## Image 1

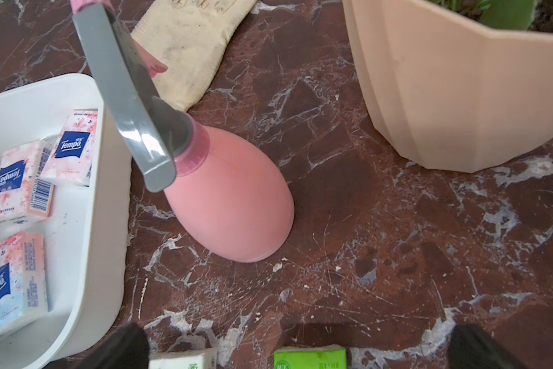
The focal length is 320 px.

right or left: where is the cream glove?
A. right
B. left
B
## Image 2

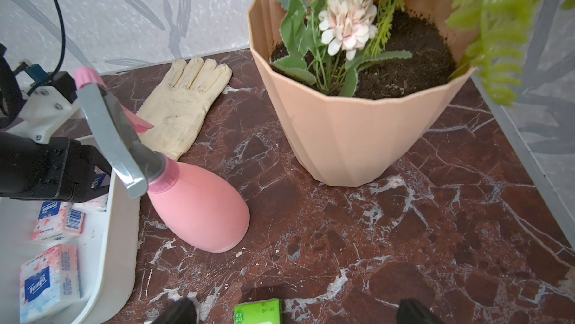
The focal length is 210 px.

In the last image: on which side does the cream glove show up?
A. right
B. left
B
